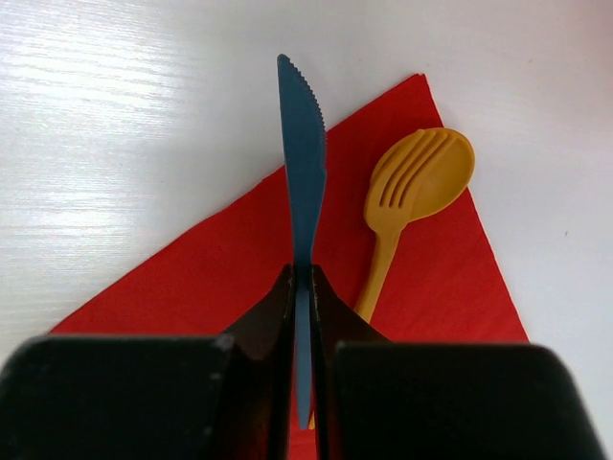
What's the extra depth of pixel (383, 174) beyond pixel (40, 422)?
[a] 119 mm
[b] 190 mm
[a] 119 mm

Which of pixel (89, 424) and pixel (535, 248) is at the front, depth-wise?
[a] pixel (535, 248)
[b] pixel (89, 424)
[b] pixel (89, 424)

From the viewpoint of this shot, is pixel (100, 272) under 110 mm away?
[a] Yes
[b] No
[b] No

